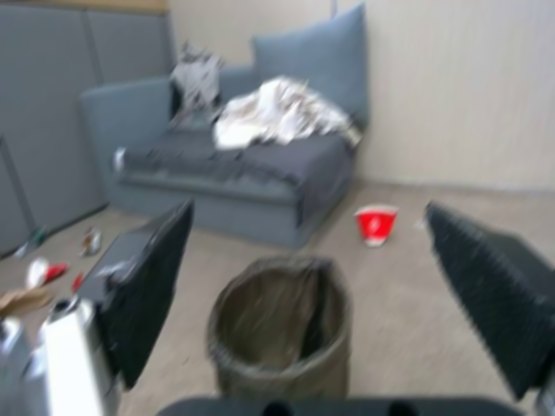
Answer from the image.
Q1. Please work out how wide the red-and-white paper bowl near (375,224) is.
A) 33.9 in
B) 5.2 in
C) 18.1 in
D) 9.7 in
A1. B)

